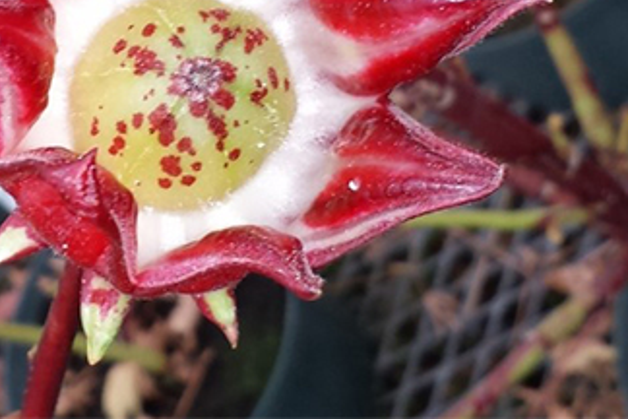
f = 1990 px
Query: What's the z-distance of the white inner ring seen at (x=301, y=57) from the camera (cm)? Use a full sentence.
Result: The estimated depth of the white inner ring seen at (x=301, y=57) from the camera is 16.8 centimeters.
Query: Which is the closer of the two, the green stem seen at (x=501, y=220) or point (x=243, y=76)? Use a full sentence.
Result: Weighing the green stem seen at (x=501, y=220) against point (x=243, y=76) for camera distance, the nearer is point (x=243, y=76).
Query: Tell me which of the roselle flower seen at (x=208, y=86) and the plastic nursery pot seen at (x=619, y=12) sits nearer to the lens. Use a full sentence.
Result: Of the two, the roselle flower seen at (x=208, y=86) and the plastic nursery pot seen at (x=619, y=12), the one nearest the camera is the roselle flower.
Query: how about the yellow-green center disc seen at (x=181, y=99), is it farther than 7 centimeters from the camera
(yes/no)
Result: Yes
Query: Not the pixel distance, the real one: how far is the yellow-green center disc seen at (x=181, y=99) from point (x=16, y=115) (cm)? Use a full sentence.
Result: In the real scene, the yellow-green center disc seen at (x=181, y=99) and point (x=16, y=115) are separated by 1.7 centimeters, point to point.
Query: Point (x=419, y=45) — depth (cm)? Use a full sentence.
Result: In camera coordinates, point (x=419, y=45) has a depth of 15.6 centimeters.
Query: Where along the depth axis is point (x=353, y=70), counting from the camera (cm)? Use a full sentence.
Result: Measured from the camera, point (x=353, y=70) is 16.3 centimeters away.
